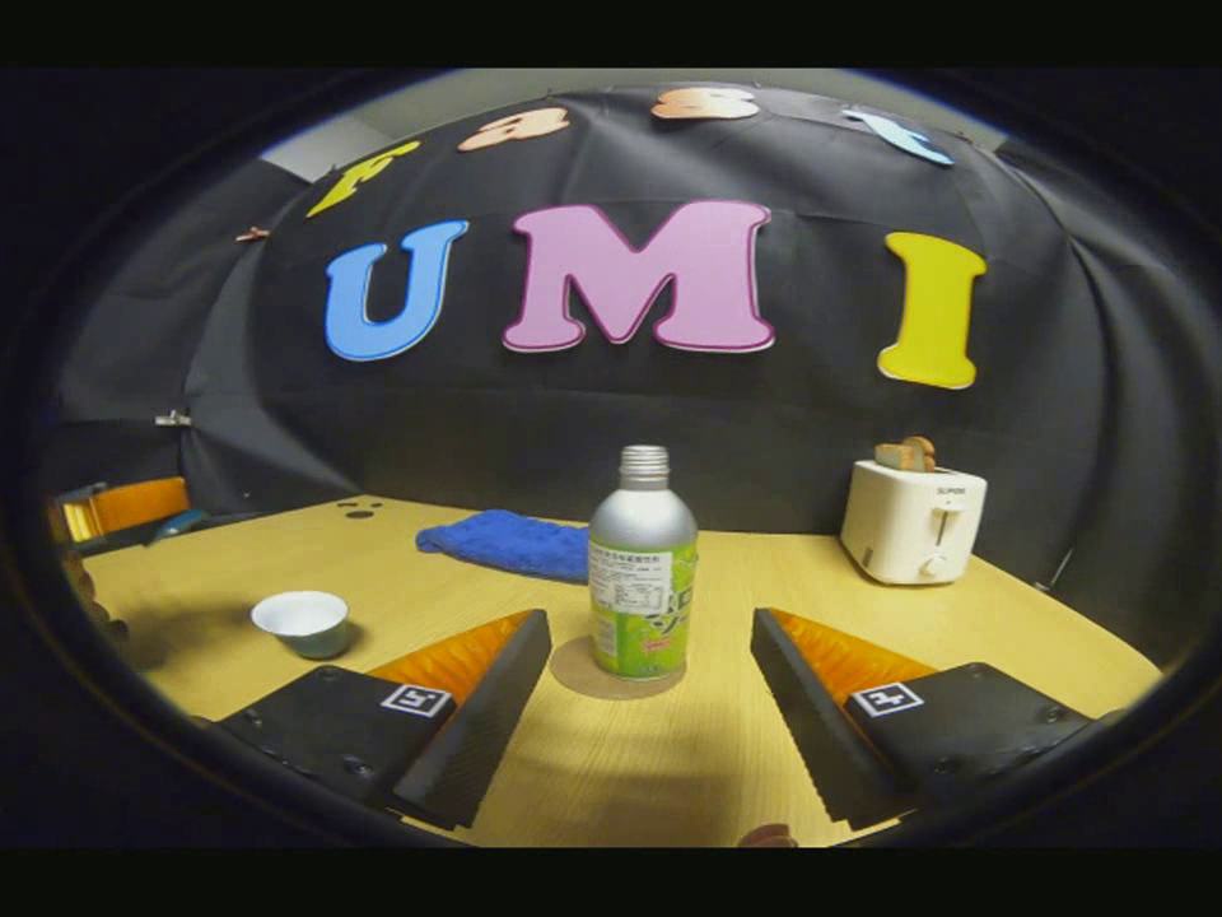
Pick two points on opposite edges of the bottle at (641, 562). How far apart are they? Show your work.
True size ≈ 6.7 cm
Opposite edges: (588, 562), (695, 562)
Apparent size = 695 - 588 = 107 px
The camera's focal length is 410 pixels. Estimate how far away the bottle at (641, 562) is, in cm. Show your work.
Depth = focal length · true size / apparent size = 410 · 6.7 / 107 = 25.7 cm
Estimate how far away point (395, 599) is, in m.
0.343
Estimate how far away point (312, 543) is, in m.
0.447
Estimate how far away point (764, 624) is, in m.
0.129
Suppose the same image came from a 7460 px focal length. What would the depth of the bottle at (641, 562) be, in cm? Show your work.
Depth = focal length · true size / apparent size = 7460 · 6.7 / 107 = 467.1 cm
